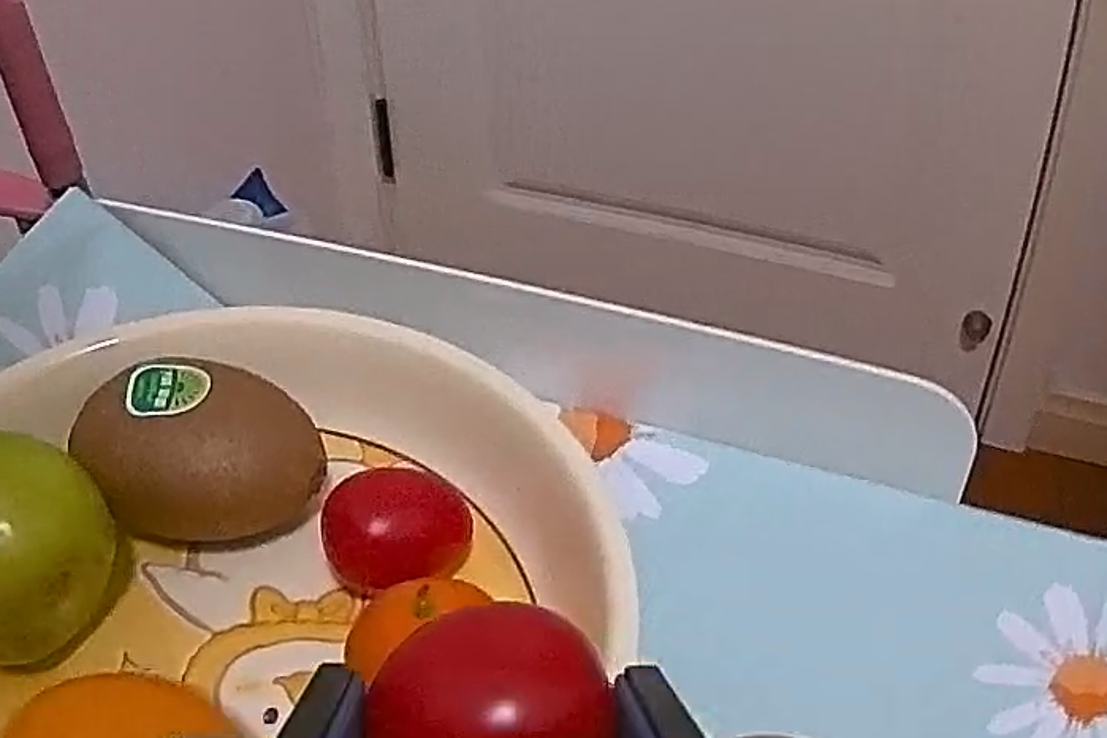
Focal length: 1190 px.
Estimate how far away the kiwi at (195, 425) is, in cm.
29.4
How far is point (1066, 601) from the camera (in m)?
0.270
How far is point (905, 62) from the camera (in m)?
1.087
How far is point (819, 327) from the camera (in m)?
1.356
